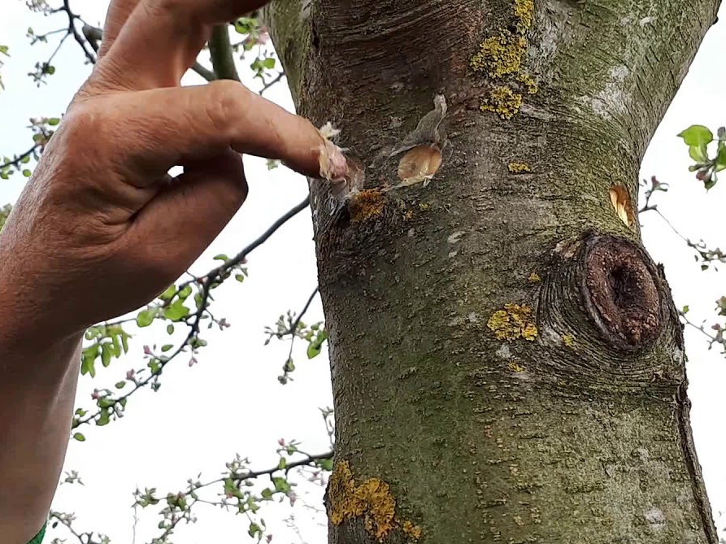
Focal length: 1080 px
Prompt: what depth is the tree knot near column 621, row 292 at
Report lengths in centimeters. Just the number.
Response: 41.3

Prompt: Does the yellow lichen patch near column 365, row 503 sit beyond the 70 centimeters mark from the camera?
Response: no

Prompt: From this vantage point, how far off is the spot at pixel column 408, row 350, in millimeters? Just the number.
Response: 408

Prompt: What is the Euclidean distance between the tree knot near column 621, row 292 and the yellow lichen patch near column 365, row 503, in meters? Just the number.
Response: 0.126

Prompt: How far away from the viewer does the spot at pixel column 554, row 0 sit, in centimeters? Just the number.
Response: 45.6

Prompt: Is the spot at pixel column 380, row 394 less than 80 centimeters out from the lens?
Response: yes

